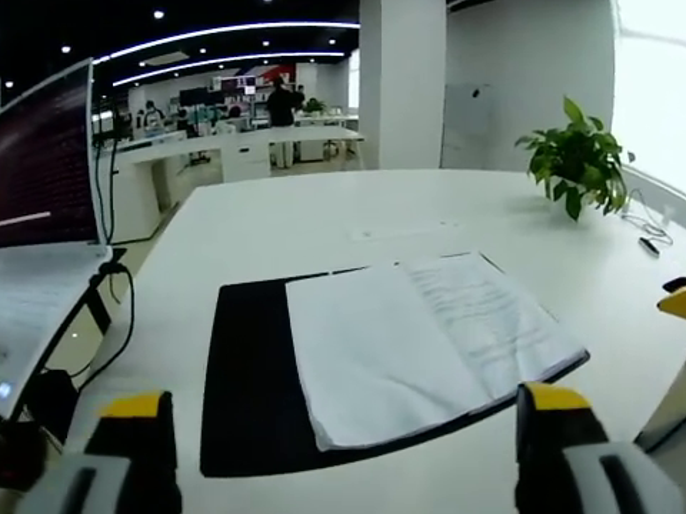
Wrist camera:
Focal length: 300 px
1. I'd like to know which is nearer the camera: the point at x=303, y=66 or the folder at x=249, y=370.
The folder at x=249, y=370
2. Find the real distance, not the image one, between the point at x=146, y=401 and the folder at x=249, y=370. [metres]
0.261m
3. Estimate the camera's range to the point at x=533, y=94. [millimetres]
2175mm
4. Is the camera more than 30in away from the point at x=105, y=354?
No
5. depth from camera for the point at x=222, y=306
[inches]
16.8in
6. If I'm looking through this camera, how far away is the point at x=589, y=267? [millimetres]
507mm
